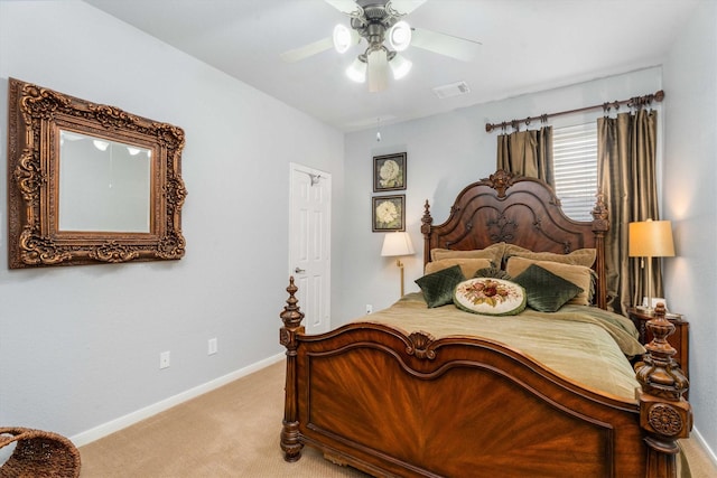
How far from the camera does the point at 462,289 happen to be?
259 cm

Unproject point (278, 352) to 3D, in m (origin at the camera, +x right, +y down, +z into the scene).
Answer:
(-0.84, 1.19, 3.59)

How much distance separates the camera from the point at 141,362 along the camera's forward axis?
7.88ft

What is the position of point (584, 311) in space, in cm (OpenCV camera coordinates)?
(156, 50, 236)

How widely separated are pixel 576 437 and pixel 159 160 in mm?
2843

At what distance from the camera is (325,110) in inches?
149

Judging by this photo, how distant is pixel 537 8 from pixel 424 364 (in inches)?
86.9

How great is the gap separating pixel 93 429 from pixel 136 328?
63 centimetres

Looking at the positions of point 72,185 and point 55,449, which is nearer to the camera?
point 55,449

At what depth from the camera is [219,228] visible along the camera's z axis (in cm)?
294

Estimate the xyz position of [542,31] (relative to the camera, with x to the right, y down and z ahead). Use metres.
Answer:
(1.26, -1.41, 2.32)

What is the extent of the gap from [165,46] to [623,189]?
3790 mm

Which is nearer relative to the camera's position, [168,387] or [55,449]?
[55,449]

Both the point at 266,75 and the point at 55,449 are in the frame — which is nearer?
the point at 55,449

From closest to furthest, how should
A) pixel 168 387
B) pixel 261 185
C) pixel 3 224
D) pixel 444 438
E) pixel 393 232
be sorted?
pixel 444 438 < pixel 3 224 < pixel 168 387 < pixel 261 185 < pixel 393 232

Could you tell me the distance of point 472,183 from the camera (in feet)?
11.8

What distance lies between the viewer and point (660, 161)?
276 cm

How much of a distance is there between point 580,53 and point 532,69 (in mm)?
348

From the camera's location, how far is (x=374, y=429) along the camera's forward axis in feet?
5.55

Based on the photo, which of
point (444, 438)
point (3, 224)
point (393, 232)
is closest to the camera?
point (444, 438)

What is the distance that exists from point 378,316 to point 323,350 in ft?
1.78

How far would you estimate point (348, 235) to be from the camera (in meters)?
4.48

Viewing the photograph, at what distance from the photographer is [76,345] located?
81.9 inches
